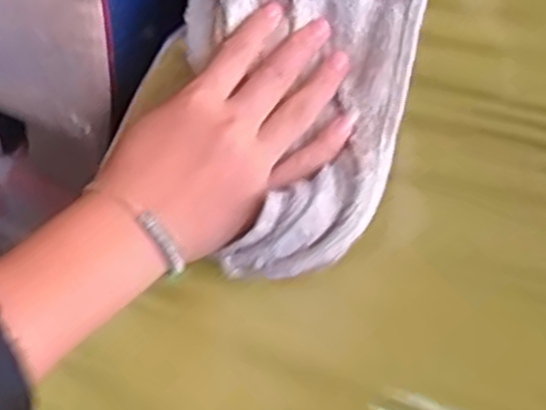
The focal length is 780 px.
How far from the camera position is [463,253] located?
0.378m

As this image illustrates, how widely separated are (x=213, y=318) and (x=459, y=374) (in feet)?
0.385

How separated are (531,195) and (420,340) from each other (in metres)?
0.082

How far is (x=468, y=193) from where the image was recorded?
0.386 m

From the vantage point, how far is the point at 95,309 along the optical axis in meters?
0.357

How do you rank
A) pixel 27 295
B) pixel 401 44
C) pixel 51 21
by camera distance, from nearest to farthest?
pixel 27 295 < pixel 401 44 < pixel 51 21

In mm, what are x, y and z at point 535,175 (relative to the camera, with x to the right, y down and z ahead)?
(116, -15, 380)

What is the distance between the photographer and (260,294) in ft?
1.326

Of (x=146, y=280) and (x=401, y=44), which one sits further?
(x=401, y=44)

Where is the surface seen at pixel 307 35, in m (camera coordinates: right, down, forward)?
(0.018, -0.091, 0.422)

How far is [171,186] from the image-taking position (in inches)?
14.75

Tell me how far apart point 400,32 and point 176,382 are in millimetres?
214

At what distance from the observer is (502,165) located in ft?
1.268

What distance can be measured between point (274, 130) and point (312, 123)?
21mm

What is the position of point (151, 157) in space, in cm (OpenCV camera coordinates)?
(-5.9, -2.3, 37.7)

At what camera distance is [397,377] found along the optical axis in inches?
14.73

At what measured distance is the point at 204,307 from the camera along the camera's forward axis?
16.29 inches

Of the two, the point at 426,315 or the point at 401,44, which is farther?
the point at 401,44

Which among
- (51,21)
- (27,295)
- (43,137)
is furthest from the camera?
(43,137)

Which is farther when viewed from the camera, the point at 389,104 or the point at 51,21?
the point at 51,21

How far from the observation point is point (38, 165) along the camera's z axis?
0.717 metres

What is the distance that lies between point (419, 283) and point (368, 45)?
5.03 inches

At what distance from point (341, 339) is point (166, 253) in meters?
0.090
